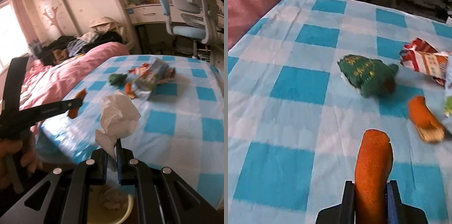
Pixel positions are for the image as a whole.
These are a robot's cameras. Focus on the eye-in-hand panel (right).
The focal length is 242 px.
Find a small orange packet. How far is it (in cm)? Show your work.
Pixel: (424, 117)
Opposite edges: (410, 99), (438, 142)
Apparent span = √((438 - 410)² + (142 - 99)²) = 51 px
Physical span ≈ 5.2 cm
Depth = focal length · physical span / apparent span = 242 · 5.2 / 51 = 24.7 cm
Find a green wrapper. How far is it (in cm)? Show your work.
Pixel: (369, 73)
Opposite edges: (340, 71), (395, 83)
Apparent span = √((395 - 340)² + (83 - 71)²) = 56 px
Physical span ≈ 5.9 cm
Depth = focal length · physical span / apparent span = 242 · 5.9 / 56 = 25.5 cm
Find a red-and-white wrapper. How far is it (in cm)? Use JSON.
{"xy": [422, 57], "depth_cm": 28.1}
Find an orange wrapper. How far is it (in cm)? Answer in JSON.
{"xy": [374, 186], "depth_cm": 11.3}
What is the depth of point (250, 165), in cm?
17.0
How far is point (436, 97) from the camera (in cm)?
27.7
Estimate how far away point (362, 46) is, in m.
0.32
